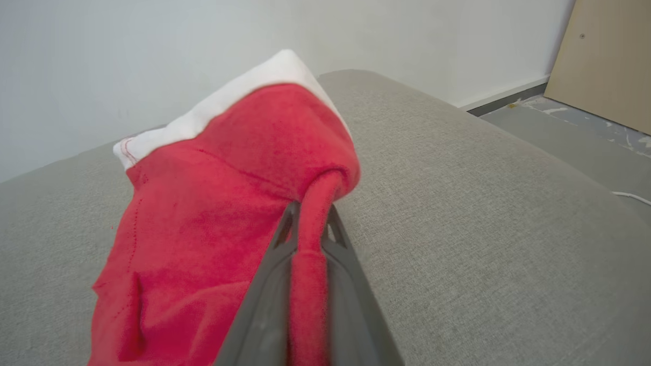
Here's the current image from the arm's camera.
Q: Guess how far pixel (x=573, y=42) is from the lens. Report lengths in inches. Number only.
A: 32.7
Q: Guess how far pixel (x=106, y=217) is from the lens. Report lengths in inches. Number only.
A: 9.3
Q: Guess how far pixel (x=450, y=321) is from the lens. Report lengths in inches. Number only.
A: 5.6
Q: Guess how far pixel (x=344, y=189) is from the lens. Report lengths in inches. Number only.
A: 4.3
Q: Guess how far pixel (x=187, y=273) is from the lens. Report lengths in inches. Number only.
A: 5.1
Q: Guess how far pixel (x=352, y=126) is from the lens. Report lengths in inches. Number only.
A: 12.4
